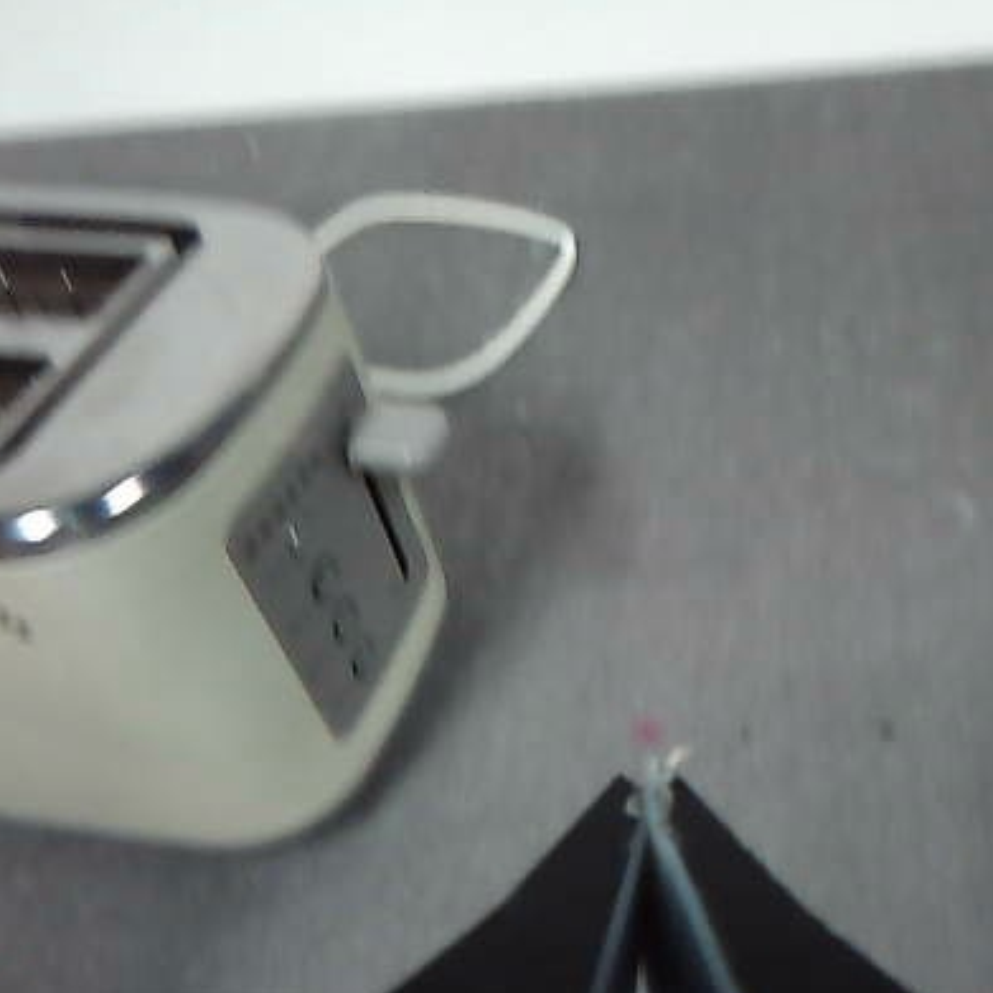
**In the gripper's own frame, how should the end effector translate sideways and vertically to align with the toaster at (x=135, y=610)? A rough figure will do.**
You'd move 0.14 meters to the left and 0.04 meters down.

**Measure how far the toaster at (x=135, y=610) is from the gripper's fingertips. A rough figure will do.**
I estimate 0.22 meters.

